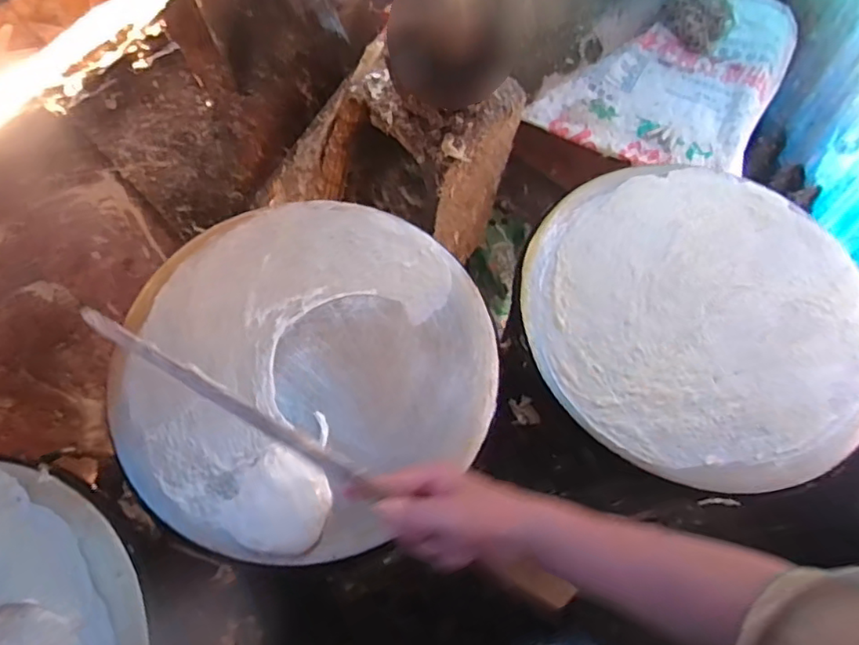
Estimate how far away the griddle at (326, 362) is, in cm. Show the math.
Edges: (108, 382), (499, 382)
Real span ≈ 38.7 cm
Span in the image = 499 - 108 = 391 px
Focal length ≈ 600 px
Depth = focal length * real span / span in the image = 600 * 38.7 / 391 = 59.4 cm
